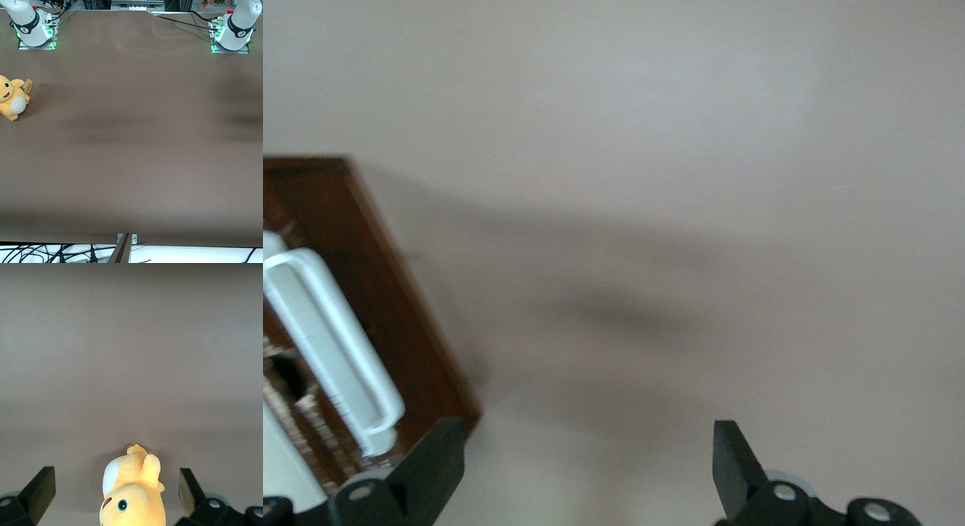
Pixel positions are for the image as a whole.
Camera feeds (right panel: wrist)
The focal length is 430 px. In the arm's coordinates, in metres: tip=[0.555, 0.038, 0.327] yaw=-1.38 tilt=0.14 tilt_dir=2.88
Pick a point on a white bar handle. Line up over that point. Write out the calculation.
White bar handle: at (333, 345)
Where the gripper would land: (623, 228)
Offset right in the image: about -0.249 m
Offset up in the image: about -0.072 m
Image right, in the arm's axes = (cos(yaw), sin(yaw)) = (cos(-1.38), sin(-1.38)) = (0.190, -0.982)
Image up, in the arm's axes = (-sin(yaw), cos(yaw)) = (0.982, 0.190)
Move = offset right * image right + offset up * image up = -0.249 * (0.190, -0.982) + (-0.072) * (0.982, 0.190) = (-0.118, 0.231) m
Target = tip + move = (0.555, 0.038) + (-0.118, 0.231) = (0.437, 0.269) m
Length of the move = sqrt((-0.118)^2 + 0.231^2) = 0.259 m
Lined up to begin with (within 0.02 m)? 0.259 >= 0.02, so no
